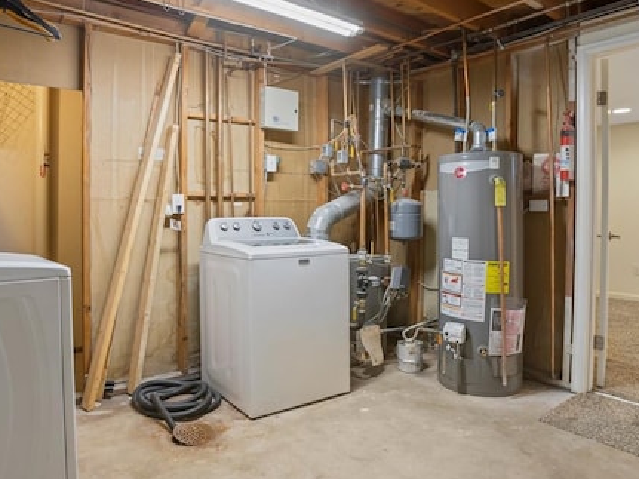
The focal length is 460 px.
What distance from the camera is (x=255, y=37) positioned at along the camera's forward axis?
3.61 metres

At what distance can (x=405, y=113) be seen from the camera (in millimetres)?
4086

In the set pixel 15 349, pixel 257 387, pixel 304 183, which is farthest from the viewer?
pixel 304 183

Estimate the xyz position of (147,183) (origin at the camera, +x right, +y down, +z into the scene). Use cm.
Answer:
(-121, -40, 316)

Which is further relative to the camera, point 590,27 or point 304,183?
point 304,183

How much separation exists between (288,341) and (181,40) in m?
2.27

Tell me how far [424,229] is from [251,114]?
5.97ft

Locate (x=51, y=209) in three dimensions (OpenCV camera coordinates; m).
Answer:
(-2.04, -0.23, 3.38)

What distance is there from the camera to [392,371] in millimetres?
3703

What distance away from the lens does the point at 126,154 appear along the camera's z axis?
3.15 metres

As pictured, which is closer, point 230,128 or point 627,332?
point 230,128

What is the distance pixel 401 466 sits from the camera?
2.34m

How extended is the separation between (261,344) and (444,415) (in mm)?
1182

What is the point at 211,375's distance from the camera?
3.22m

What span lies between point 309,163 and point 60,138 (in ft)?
6.59

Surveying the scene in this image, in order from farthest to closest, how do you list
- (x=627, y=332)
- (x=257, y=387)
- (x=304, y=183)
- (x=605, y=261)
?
(x=627, y=332)
(x=304, y=183)
(x=605, y=261)
(x=257, y=387)

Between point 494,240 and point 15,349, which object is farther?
point 494,240

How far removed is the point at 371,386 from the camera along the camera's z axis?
11.1ft

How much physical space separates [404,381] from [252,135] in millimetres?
2228

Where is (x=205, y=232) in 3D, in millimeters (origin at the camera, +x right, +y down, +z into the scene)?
(-820, -56, 3260)

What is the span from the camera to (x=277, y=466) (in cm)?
231

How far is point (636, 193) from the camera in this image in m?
6.39

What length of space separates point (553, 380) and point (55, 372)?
10.4 ft
